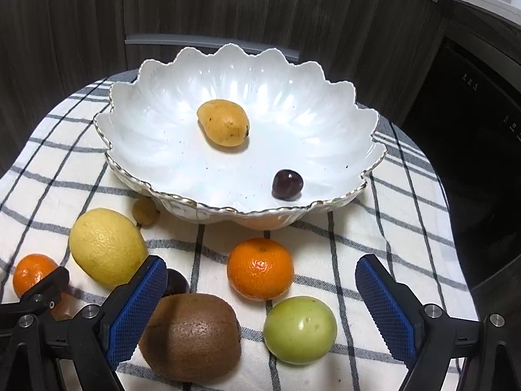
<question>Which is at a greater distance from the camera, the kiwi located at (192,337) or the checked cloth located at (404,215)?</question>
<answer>the checked cloth</answer>
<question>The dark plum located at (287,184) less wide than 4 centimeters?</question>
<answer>yes</answer>
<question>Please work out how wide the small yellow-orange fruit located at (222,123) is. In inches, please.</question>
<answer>~1.9 inches</answer>
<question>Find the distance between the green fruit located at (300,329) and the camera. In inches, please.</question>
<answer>~5.3 inches</answer>
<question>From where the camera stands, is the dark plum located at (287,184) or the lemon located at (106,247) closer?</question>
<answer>the lemon</answer>
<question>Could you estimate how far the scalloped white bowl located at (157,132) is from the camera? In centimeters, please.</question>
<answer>~27.6 centimeters</answer>
